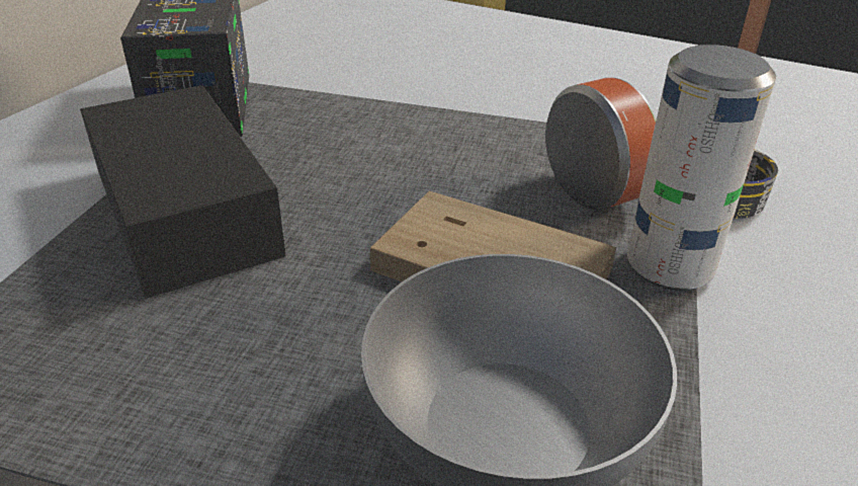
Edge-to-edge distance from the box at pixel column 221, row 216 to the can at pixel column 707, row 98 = 0.212 m
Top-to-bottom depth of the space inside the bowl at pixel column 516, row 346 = 0.049 m
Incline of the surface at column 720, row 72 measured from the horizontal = 1°
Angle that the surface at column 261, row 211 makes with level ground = 90°
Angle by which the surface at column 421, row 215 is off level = 0°
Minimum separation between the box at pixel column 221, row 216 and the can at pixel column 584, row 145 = 0.197 m
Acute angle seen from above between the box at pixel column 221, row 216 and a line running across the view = 61°
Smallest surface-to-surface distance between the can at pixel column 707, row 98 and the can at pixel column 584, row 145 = 0.017 m
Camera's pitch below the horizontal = 36°
